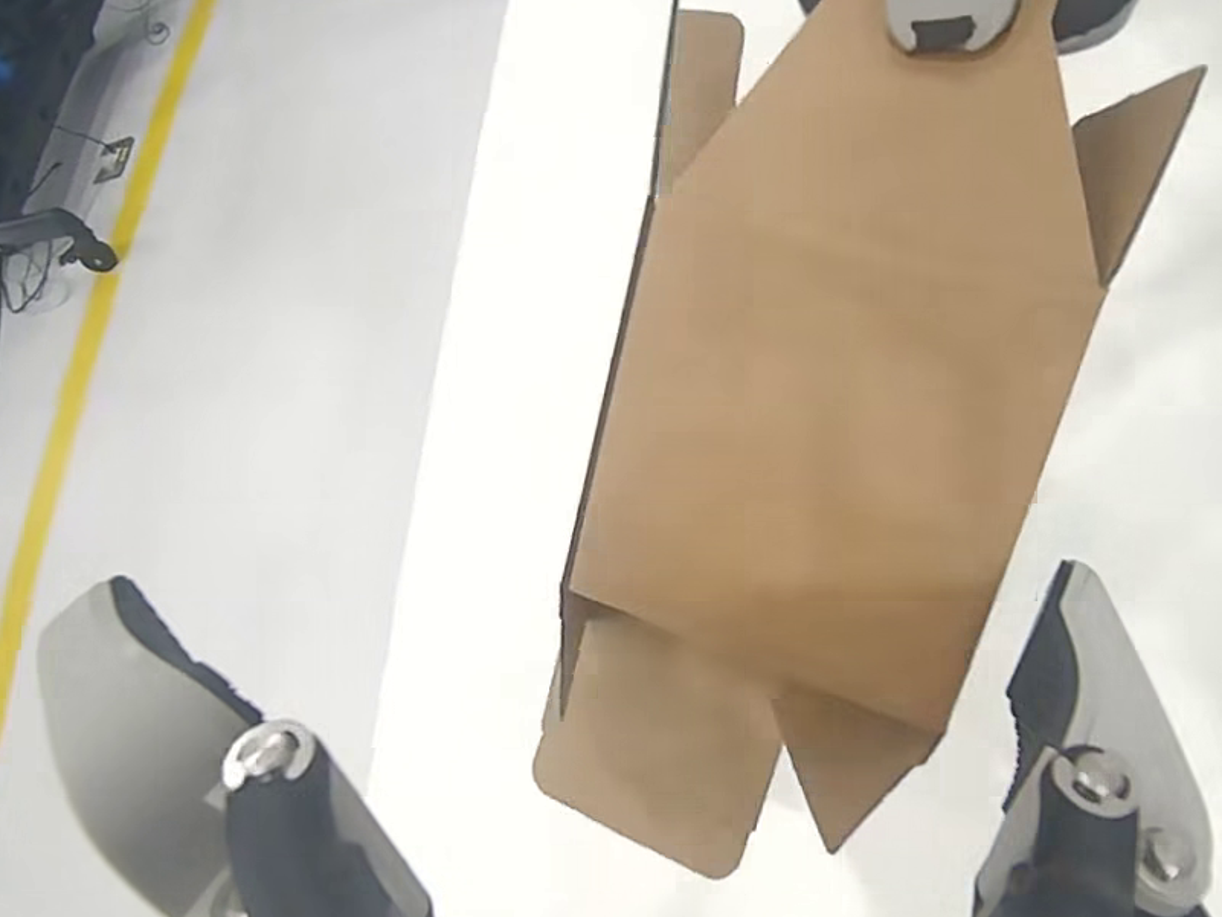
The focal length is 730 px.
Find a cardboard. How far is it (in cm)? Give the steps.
Pixel: (876, 257)
Edges: (629, 293), (1045, 457)
Size in pixels = sqrt((1045 - 629)^2 + (457 - 293)^2) = 447 px
True size ≈ 7.8 cm
Distance = focal length * true size / size in pixels = 730 * 7.8 / 447 = 12.7 cm
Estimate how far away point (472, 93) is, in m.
1.427
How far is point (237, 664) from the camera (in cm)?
123.5
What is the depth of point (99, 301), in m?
1.621
